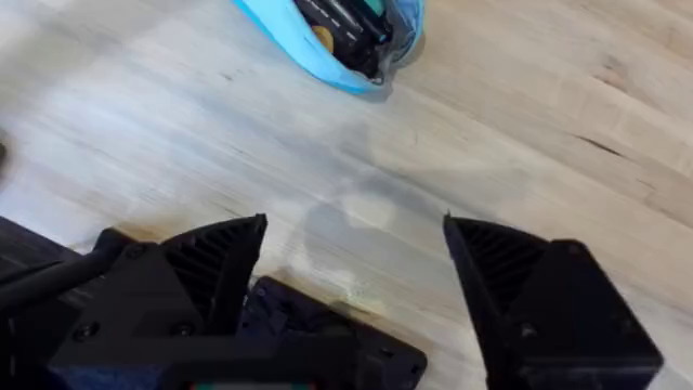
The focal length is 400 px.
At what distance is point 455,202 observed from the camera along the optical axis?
41.4 centimetres

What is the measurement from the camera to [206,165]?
41.4 centimetres

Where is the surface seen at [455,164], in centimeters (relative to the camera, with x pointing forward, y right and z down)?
(41.1, 10.8, -2.6)

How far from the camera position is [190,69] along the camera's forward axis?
0.406 m

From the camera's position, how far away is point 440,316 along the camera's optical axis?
424 mm

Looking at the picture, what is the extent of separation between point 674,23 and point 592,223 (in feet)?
0.706

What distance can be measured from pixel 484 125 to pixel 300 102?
19.1cm

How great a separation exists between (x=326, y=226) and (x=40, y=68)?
13.28 inches

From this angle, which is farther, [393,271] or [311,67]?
[393,271]

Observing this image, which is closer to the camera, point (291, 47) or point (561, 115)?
point (291, 47)

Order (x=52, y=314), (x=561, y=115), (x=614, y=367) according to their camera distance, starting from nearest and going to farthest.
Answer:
(x=614, y=367) → (x=52, y=314) → (x=561, y=115)

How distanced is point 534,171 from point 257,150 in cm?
28.8

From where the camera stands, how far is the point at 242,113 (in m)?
0.409

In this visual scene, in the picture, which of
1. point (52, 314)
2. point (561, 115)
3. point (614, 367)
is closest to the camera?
point (614, 367)

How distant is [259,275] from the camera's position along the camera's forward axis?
423mm

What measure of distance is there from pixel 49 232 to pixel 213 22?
28.4 cm

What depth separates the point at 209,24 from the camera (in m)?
0.403

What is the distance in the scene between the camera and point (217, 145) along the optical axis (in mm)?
413

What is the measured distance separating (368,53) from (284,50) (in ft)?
0.290

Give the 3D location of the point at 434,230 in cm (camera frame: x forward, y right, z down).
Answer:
(41.7, 8.8, 4.3)

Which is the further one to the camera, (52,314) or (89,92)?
(89,92)

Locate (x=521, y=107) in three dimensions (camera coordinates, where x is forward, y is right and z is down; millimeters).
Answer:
(405, 174, -83)

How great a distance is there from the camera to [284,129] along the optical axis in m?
0.410
